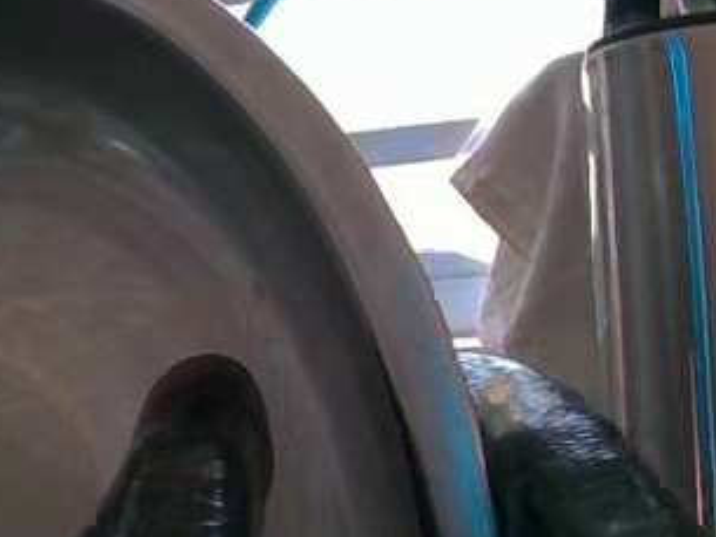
Query: i need the depth for the spot at pixel column 426, row 15
Result: 58.4 centimeters
Query: In the actual world, the spot at pixel column 426, row 15 is how far from the spot at pixel column 242, row 90?
Result: 51.5 centimeters
Query: does the spot at pixel column 203, row 36 sit closer to the lens than the spot at pixel column 123, row 99 does
Result: yes
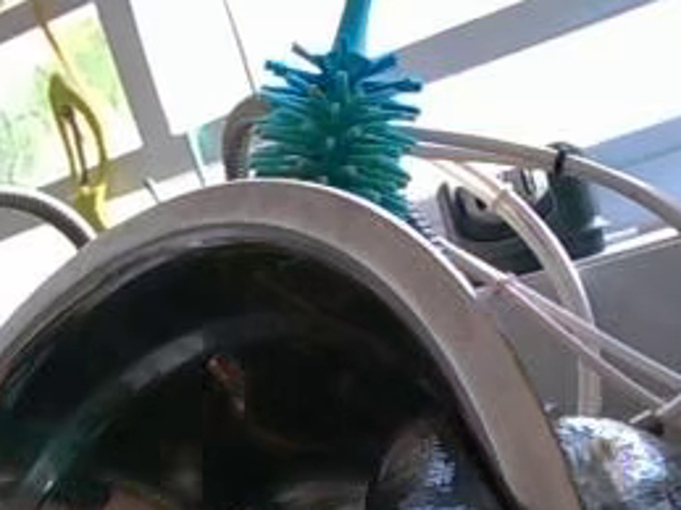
Query: i need the depth for the spot at pixel column 487, row 282
Result: 45.9 centimeters
Query: In the actual world, the spot at pixel column 634, row 256 is how far from the spot at pixel column 600, row 243?
Result: 3.1 centimeters
Query: does the spot at pixel column 608, row 264 sit closer to the lens than the spot at pixel column 343, row 116 does
Result: no
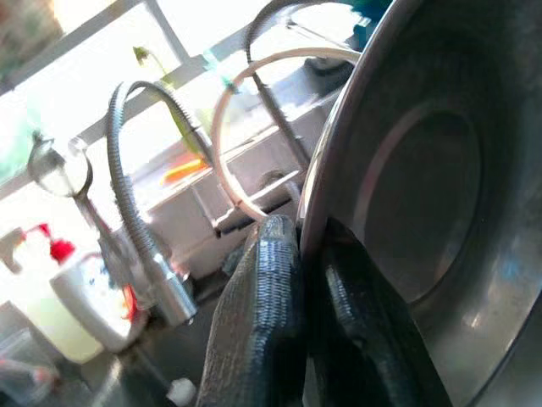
Query: i need the depth for the spot at pixel column 491, row 97
Result: 14.1 centimeters
Query: In the actual world, the spot at pixel column 495, row 142 is how far from the spot at pixel column 438, row 142?
Result: 3.6 centimeters
Query: does the spot at pixel column 486, row 70 sit closer to the lens than the spot at pixel column 286, row 207 does
Result: yes
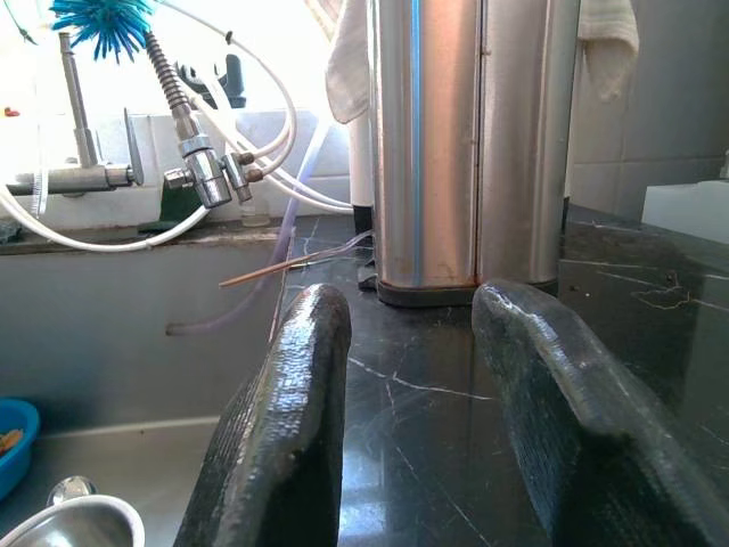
Query: i need the depth for the spot at pixel column 709, row 409
Result: 17.2 centimeters
Query: In the actual world, the spot at pixel column 583, row 390 is how far from the spot at pixel column 17, row 331?
Result: 60.3 centimeters
Query: does the spot at pixel column 17, row 331 sit closer to the lens than the spot at pixel column 428, row 177 does
Result: no
